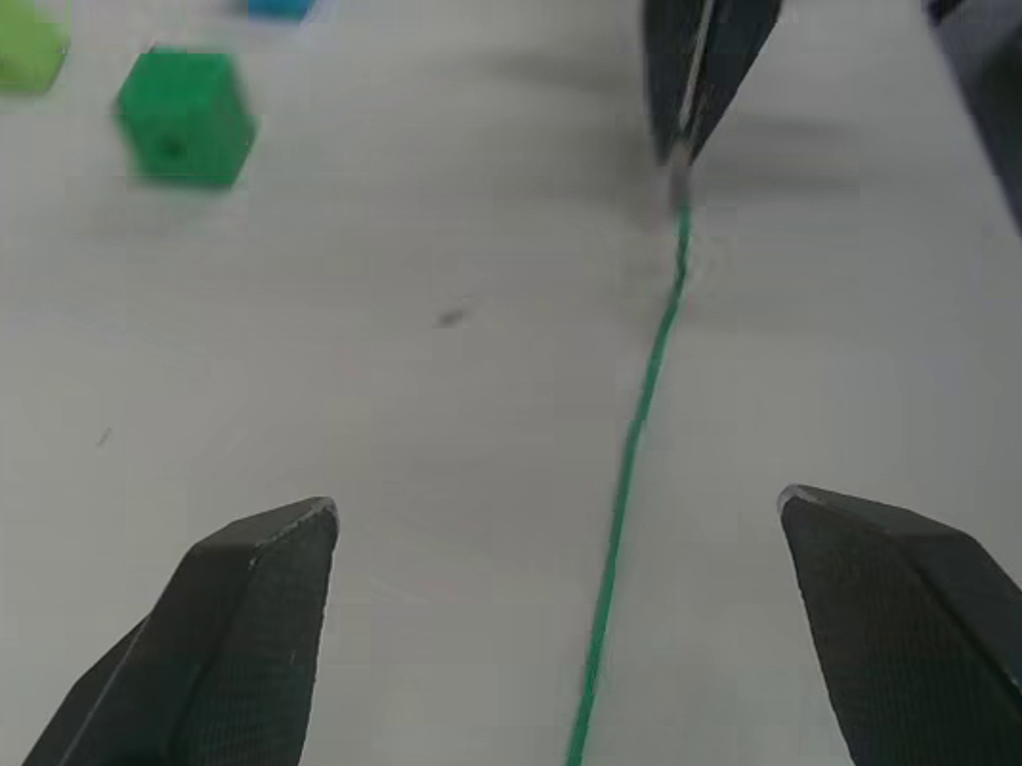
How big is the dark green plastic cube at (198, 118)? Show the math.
Physical size ≈ 4.3 cm
Edges: (117, 110), (255, 124)
Size in the image = √((255 - 117)² + (124 - 110)²) = 139 px
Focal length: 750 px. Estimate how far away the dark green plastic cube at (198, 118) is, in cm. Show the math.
Depth = focal length × physical size / size in the image = 750 × 4.3 / 139 = 23.2 cm
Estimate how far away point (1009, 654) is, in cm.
6.1
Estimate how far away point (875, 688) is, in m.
0.078
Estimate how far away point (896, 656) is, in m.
0.074
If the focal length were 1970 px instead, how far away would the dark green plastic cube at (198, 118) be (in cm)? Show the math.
Depth = focal length × physical size / size in the image = 1970 × 4.3 / 139 = 60.9 cm
